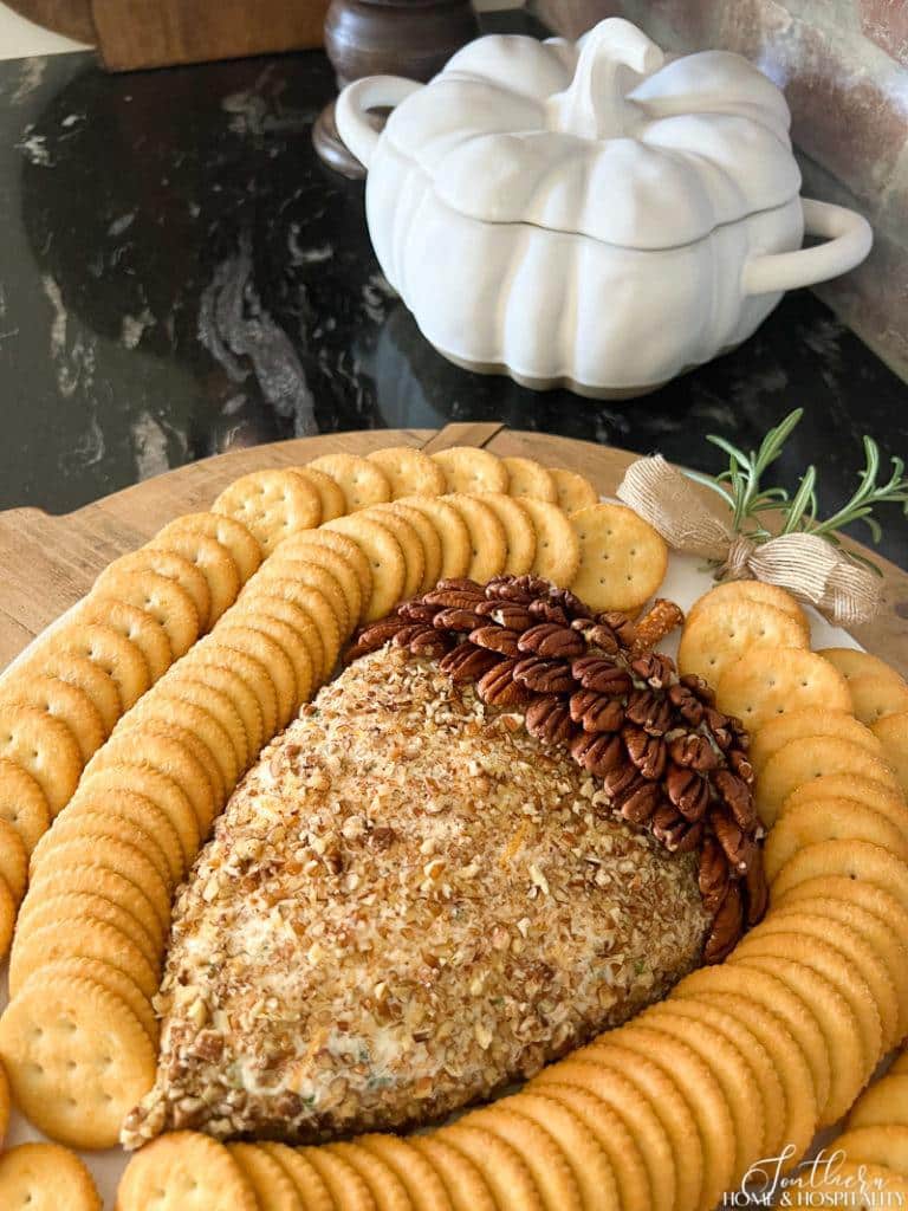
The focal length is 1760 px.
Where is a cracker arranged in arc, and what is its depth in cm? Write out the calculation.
Pixel: (778, 1010)
Edge pixels: (708, 966), (829, 1075)
Size in the image = √((829 − 708)² + (1075 − 966)²) = 163 px
True size ≈ 5.2 cm
Distance = focal length × true size / size in the image = 1760 × 5.2 / 163 = 56.1 cm
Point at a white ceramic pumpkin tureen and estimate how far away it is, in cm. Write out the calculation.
Pixel: (591, 207)
Edge pixels: (369, 182), (867, 237)
Size in the image = √((867 − 369)² + (237 − 182)²) = 501 px
True size ≈ 22.5 cm
Distance = focal length × true size / size in the image = 1760 × 22.5 / 501 = 79.0 cm
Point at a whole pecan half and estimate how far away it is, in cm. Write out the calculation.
Pixel: (725, 926)
Edge pixels: (713, 962), (738, 885)
Size in the image = √((738 − 713)² + (962 − 885)²) = 81 px
True size ≈ 2.8 cm
Distance = focal length × true size / size in the image = 1760 × 2.8 / 81 = 60.8 cm
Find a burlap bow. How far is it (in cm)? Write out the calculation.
Pixel: (748, 556)
Edge pixels: (622, 484), (876, 609)
Size in the image = √((876 − 622)² + (609 − 484)²) = 283 px
True size ≈ 11.3 cm
Distance = focal length × true size / size in the image = 1760 × 11.3 / 283 = 70.3 cm
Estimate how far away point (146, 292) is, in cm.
98.6
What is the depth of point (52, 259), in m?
1.016
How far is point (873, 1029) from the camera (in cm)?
55.9
